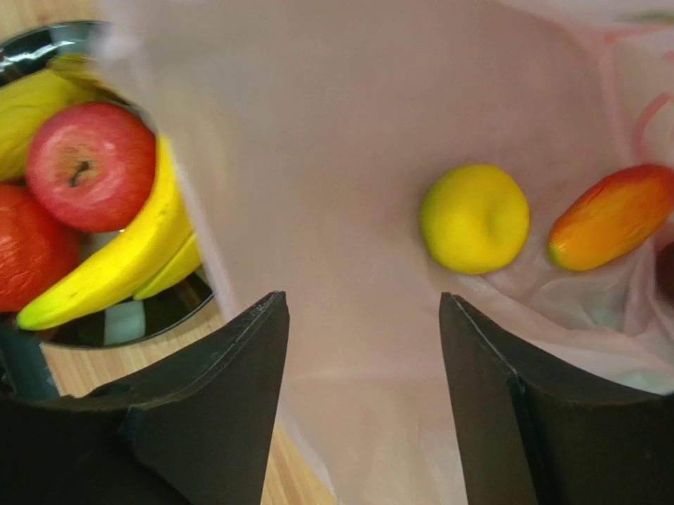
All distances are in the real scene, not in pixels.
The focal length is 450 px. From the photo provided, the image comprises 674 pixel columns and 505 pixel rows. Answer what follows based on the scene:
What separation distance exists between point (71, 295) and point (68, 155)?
8.2cm

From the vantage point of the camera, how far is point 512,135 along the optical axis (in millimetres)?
346

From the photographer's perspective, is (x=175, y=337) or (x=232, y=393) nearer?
(x=232, y=393)

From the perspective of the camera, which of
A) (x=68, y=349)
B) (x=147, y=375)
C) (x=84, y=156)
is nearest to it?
(x=147, y=375)

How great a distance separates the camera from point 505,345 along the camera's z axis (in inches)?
3.77

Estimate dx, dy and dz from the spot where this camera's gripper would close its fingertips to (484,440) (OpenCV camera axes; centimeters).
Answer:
(2.2, 2.4, -5.5)

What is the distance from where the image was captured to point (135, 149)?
0.275m

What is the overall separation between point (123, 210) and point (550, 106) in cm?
31.7

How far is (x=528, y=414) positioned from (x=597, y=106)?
0.360 m

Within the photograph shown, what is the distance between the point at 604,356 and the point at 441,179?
0.174 meters

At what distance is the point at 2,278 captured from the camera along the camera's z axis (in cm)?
27.1

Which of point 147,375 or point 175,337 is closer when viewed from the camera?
point 147,375

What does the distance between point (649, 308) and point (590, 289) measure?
0.048 meters

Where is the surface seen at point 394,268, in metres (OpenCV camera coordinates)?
(0.044, 0.012, 0.338)

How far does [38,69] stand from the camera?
32.4 cm

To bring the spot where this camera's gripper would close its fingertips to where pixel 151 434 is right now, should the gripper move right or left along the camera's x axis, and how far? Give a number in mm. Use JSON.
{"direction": "left", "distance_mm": 33}

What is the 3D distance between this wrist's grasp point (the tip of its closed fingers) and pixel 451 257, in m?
0.177

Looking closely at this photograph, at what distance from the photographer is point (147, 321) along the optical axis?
31.9cm

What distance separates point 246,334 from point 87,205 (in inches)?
8.34

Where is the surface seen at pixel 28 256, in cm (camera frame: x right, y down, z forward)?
(-17.9, 0.2, 27.4)

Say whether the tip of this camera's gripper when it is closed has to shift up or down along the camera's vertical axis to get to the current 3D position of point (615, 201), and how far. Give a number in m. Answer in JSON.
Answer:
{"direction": "up", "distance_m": 0.052}

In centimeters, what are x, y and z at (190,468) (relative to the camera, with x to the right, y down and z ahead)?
(-2.3, 3.4, 7.1)

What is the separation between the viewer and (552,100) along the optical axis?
1.136 feet

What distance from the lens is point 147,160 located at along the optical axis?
278 mm

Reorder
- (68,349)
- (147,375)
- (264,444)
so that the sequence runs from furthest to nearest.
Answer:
1. (68,349)
2. (264,444)
3. (147,375)

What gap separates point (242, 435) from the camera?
9.8cm

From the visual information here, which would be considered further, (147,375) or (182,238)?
(182,238)
